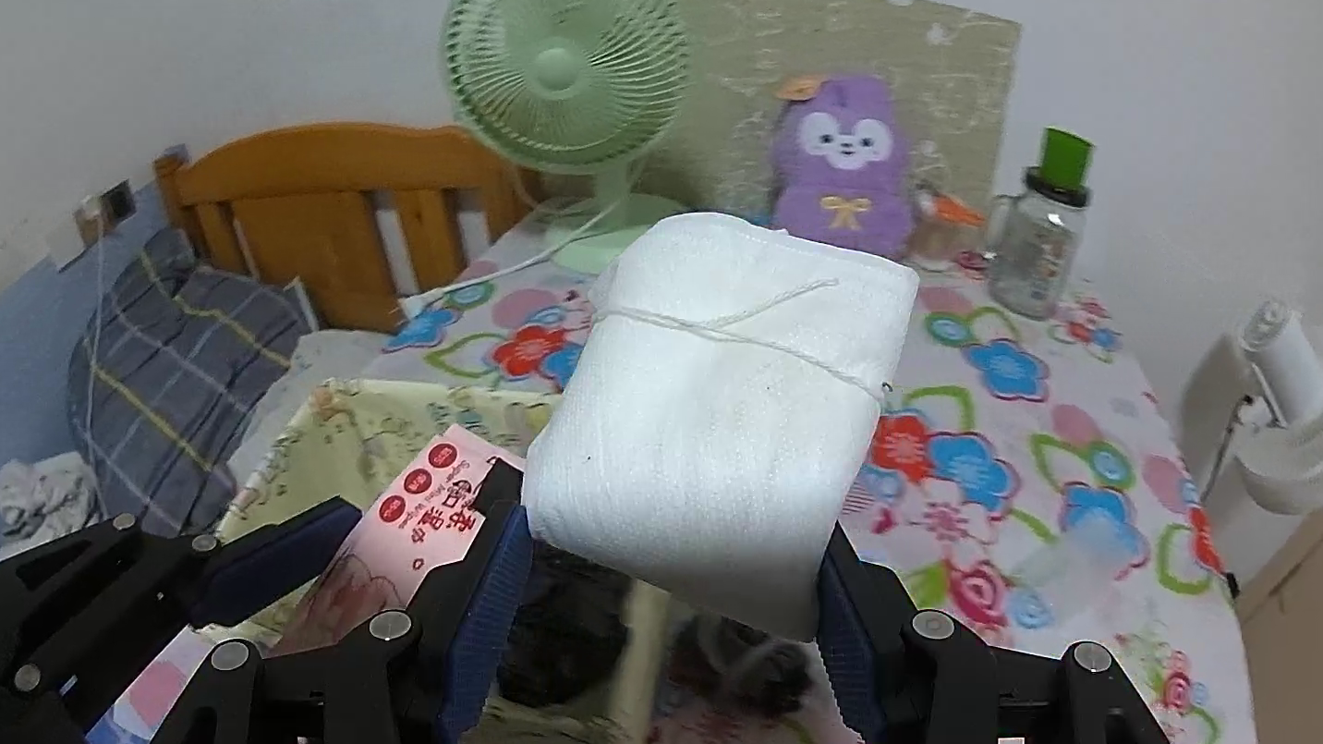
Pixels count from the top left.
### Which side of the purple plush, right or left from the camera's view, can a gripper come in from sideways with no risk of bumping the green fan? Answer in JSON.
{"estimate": "right"}

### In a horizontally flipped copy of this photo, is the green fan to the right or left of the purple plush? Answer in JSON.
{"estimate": "right"}

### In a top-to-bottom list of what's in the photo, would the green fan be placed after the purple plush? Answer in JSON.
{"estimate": "no"}

